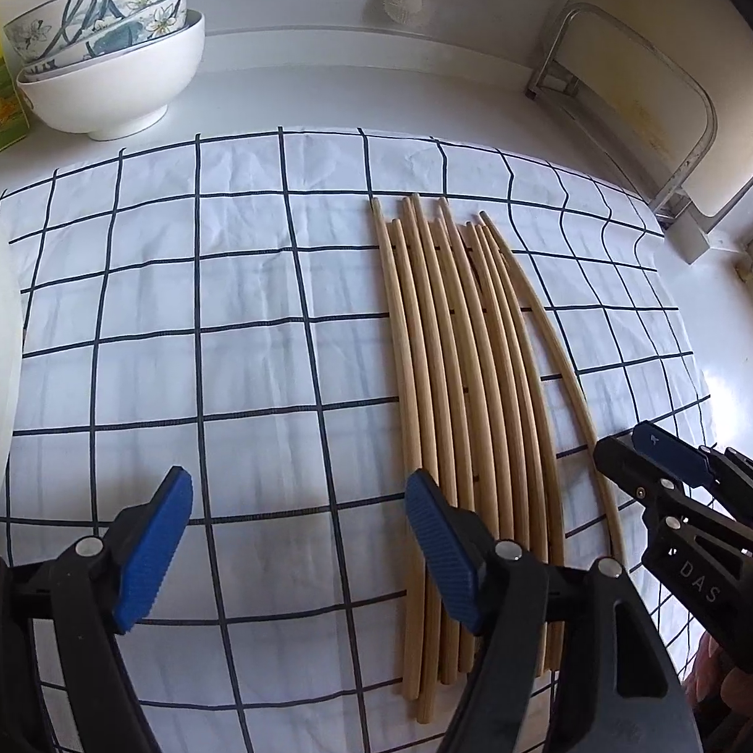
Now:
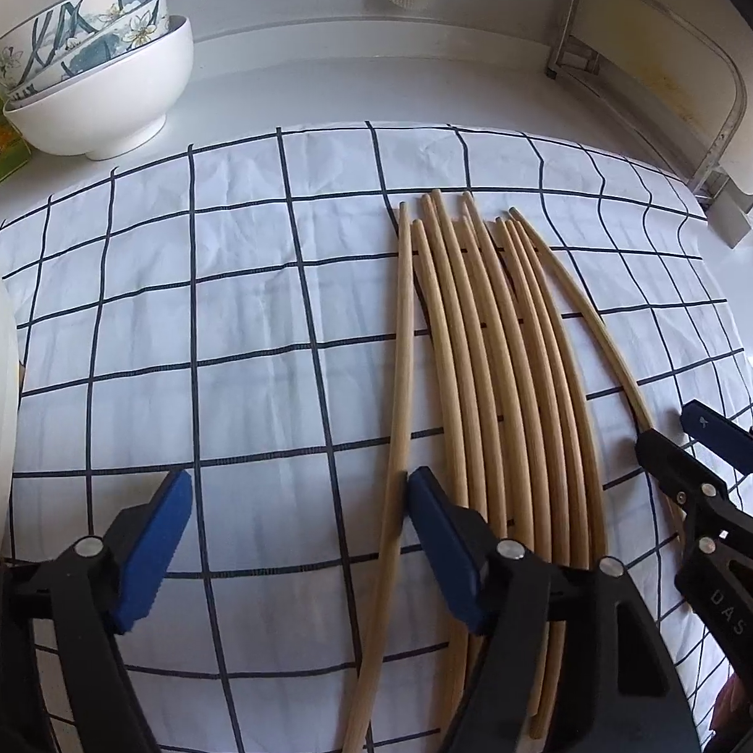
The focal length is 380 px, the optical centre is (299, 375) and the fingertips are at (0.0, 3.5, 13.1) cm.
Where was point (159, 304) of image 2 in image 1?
[165, 276]
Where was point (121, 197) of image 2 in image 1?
[128, 177]
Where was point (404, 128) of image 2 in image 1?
[392, 137]
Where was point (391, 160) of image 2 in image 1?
[378, 165]
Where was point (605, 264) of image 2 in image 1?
[563, 268]
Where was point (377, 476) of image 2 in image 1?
[361, 432]
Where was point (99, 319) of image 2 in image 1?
[105, 287]
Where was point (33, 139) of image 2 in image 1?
[43, 113]
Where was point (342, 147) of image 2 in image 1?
[336, 150]
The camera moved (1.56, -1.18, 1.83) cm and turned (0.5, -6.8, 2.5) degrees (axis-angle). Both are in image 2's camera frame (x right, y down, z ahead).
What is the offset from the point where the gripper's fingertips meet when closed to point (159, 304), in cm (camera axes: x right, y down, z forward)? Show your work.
Same point in image 1: (165, 276)
Lens distortion: small
Without the rotation = (165, 276) rotated by (-0.5, 6.8, -2.5) degrees = (210, 288)
Disparity in x = 210 - 159 = 51 px
Pixels from centre = 210 - 299 = -89 px
Depth = (focal length * move right - pixels from centre * move ahead) / disparity = (380 * 1.56 - (-89) * 1.83) / 51 = (592.8 - (-162.87)) / 51 = 755.67 / 51 = 14.8 cm
Right of the camera ≈ -5.8 cm
Down from the camera ≈ -2.9 cm
From the fingertips = (right, down, depth) - fingertips = (-5.8, -2.9, 14.8) - (0.0, 3.5, 13.1) = (-5.8, -6.4, 1.7) cm
Between the fingers? no
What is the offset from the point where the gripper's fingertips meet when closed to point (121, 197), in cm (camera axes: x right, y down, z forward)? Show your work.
Same point in image 1: (128, 177)
Lens distortion: noticeable, but triangulation still works here
Without the rotation = (128, 177) rotated by (-0.5, 6.8, -2.5) degrees = (172, 196)
Disparity in x = 172 - 121 = 51 px
Pixels from centre = 172 - 299 = -127 px
Depth = (focal length * move right - pixels from centre * move ahead) / disparity = (380 * 1.56 - (-127) * 1.83) / 51 = (592.8 - (-232.41)) / 51 = 825.21 / 51 = 16.2 cm
Right of the camera ≈ -9.0 cm
Down from the camera ≈ -9.0 cm
From the fingertips = (right, down, depth) - fingertips = (-9.0, -9.0, 16.2) - (0.0, 3.5, 13.1) = (-9.0, -12.5, 3.1) cm
Between the fingers? no
